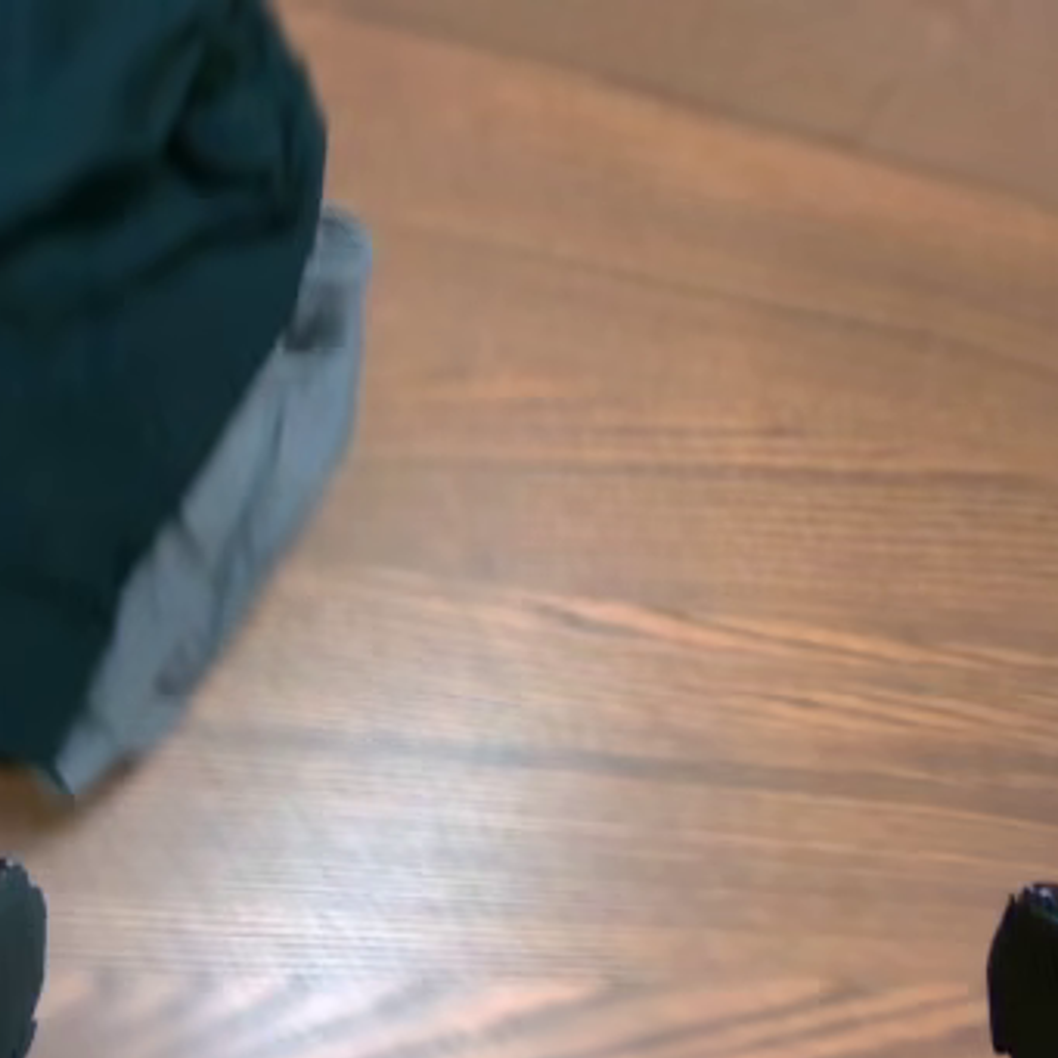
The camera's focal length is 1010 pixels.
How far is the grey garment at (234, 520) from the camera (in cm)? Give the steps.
Actual size: about 19.1 cm
Edge pixels: (96, 780), (367, 271)
Apparent size = sqrt((367 - 96)^2 + (780 - 271)^2) = 577 px
Distance from the camera = focal length * actual size / apparent size = 1010 * 19.1 / 577 = 33.4 cm
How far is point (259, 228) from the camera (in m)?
0.303
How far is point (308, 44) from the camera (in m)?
0.576
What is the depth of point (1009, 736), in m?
0.508
